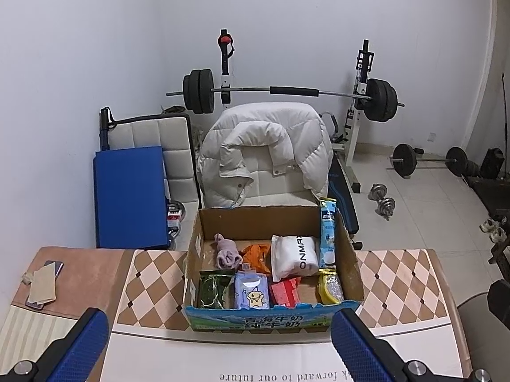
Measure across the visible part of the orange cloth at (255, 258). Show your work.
True size ≈ 6.0 cm
Edge pixels: (255, 243), (256, 271)
Size in the image = √((256 - 255)² + (271 - 243)²) = 28 px
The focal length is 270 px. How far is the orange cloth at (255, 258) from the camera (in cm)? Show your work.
Depth = focal length × true size / size in the image = 270 × 6.0 / 28 = 57.9 cm
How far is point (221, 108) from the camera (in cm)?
180.9
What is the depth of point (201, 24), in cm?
151.3
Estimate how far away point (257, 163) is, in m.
1.115
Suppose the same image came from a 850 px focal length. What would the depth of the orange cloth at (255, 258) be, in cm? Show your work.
Depth = focal length × true size / size in the image = 850 × 6.0 / 28 = 182.1 cm
